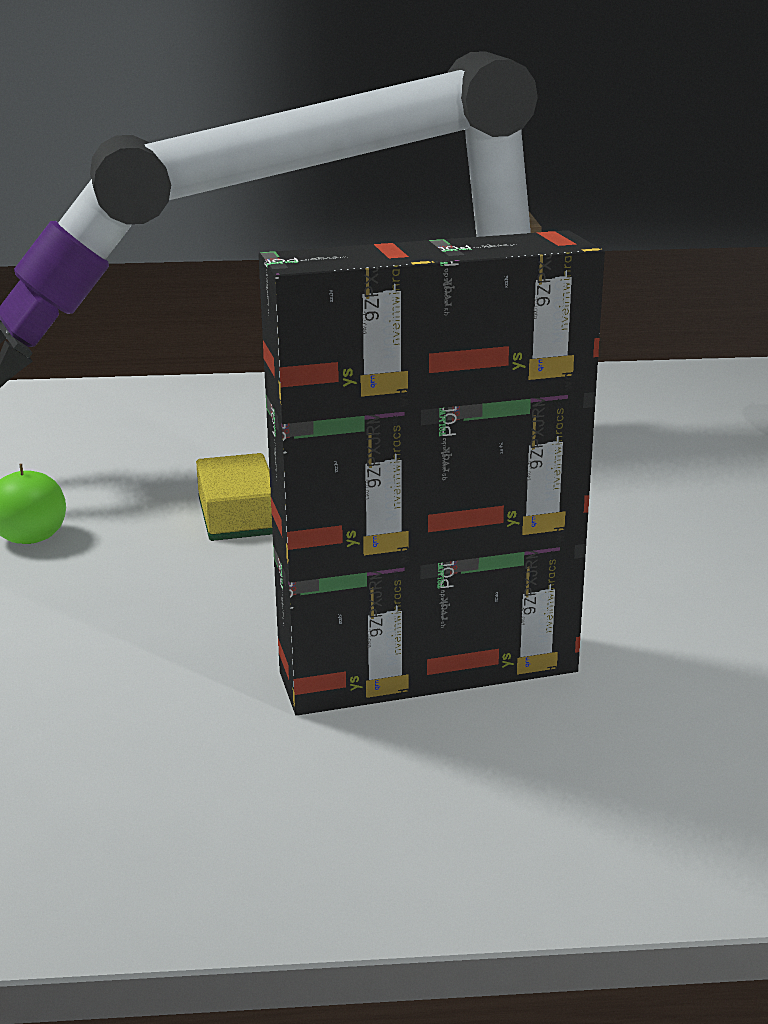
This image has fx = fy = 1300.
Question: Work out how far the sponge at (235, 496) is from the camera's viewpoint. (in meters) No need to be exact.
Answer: Looks like 1.12m.

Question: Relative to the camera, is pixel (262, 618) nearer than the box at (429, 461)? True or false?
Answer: false

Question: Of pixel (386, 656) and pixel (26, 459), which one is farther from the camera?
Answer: Farther: pixel (26, 459)

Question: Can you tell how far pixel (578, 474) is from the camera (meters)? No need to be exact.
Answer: About 0.86m.

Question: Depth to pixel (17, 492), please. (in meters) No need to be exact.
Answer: I'd estimate 1.09m.

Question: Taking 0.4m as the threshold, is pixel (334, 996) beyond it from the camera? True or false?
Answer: true

